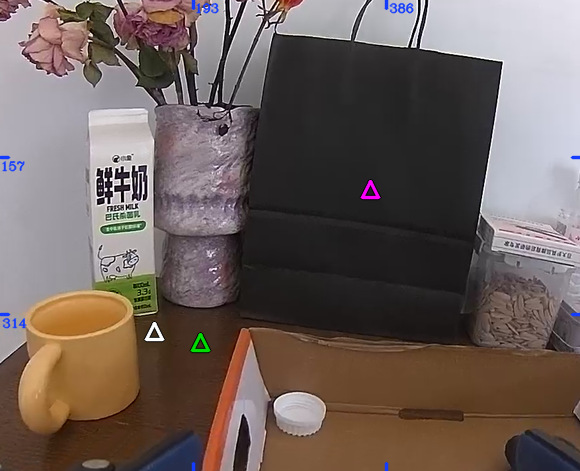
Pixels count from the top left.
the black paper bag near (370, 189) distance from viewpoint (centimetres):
52.4
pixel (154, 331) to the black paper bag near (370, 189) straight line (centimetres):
27.9
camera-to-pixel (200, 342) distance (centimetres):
50.4
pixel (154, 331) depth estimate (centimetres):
52.0
